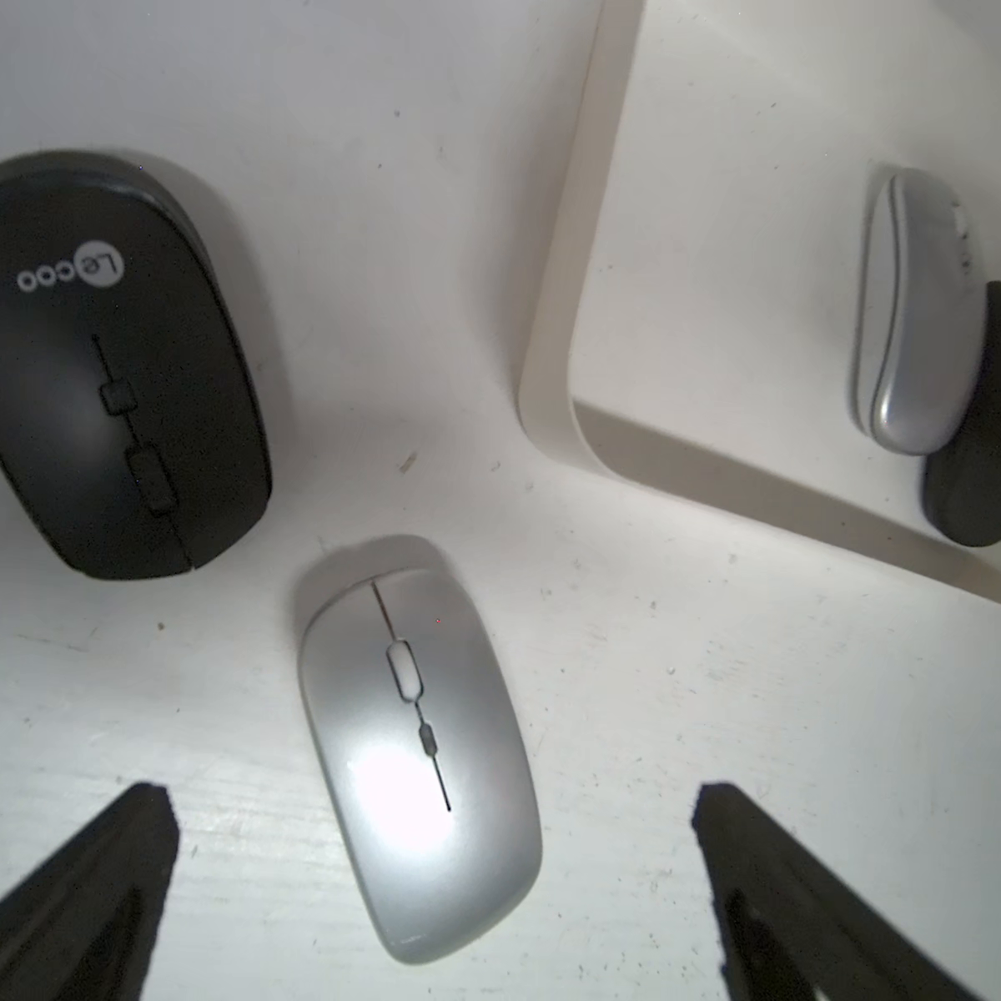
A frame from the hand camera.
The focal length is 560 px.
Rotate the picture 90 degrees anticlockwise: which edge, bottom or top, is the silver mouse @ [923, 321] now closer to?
Top.
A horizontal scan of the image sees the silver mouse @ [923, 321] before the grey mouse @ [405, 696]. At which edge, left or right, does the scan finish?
Left.
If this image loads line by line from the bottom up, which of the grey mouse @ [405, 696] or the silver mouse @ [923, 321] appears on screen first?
The grey mouse.
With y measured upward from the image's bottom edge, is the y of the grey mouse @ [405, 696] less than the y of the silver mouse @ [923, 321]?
Yes.
